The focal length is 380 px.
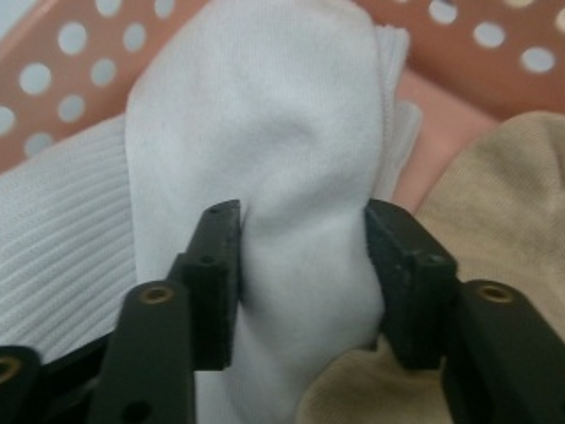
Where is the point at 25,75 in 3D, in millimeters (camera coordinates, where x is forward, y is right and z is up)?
(98, -68, 36)

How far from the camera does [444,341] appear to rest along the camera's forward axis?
74 millimetres

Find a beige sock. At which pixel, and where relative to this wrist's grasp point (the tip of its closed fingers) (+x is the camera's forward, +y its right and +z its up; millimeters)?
(549, 204), offset (0, 72, 11)

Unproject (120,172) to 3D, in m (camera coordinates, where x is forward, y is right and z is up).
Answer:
(0.099, -0.042, 0.010)

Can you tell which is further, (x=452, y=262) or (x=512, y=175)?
(x=512, y=175)

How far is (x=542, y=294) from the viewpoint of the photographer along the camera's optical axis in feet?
0.348

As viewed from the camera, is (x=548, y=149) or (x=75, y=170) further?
(x=548, y=149)

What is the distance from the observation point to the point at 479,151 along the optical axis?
0.119 metres

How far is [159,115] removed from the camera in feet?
0.329

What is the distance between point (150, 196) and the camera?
9.8cm

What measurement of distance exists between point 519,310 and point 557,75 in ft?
0.260

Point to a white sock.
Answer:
(286, 124)

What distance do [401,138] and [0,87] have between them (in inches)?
4.36

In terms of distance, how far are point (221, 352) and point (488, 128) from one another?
4.38 inches

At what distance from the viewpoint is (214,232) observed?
83mm

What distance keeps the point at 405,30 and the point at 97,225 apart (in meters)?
0.109

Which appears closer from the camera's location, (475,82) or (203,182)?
(203,182)

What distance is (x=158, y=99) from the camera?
10.1 cm

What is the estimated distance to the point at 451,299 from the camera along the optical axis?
7.3 centimetres
